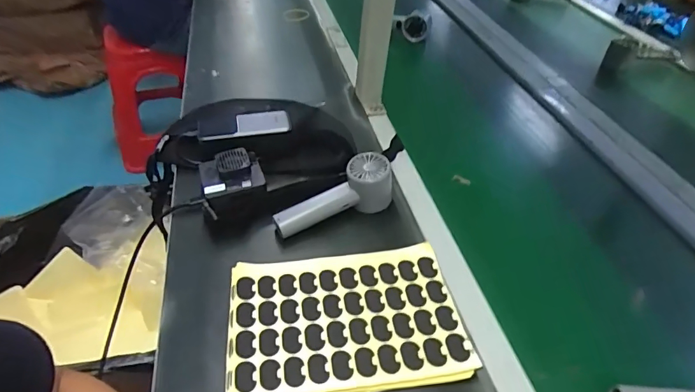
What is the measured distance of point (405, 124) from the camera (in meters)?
1.307

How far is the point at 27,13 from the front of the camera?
2.144 m

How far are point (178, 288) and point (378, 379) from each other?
9.70 inches

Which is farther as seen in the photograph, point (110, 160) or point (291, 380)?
point (110, 160)

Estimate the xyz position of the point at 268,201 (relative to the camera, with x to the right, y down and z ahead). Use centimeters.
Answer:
(-10.1, 0.7, 56.4)

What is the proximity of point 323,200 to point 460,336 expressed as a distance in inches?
8.85

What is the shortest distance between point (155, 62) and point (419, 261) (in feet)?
4.586

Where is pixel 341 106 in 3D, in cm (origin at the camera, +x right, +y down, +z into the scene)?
(-1.0, -15.2, 75.7)

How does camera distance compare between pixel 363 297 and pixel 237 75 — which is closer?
pixel 363 297

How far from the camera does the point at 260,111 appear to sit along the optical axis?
2.160 ft

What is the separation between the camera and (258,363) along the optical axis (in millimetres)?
408

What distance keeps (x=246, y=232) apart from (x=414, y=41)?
0.679 metres

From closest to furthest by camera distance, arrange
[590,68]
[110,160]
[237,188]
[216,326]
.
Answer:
[216,326] < [237,188] < [590,68] < [110,160]

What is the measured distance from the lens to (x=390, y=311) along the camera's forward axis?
45.4 centimetres

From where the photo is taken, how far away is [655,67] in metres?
0.946

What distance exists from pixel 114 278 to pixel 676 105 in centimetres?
125.4

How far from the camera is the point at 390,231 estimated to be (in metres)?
0.545

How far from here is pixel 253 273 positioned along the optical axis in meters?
0.481

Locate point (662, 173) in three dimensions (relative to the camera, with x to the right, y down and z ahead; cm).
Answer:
(45.4, -3.3, 65.1)

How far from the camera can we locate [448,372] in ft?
1.328

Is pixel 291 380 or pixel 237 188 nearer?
pixel 291 380

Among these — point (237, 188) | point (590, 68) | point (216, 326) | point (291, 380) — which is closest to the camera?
point (291, 380)

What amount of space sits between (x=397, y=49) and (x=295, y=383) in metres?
0.836
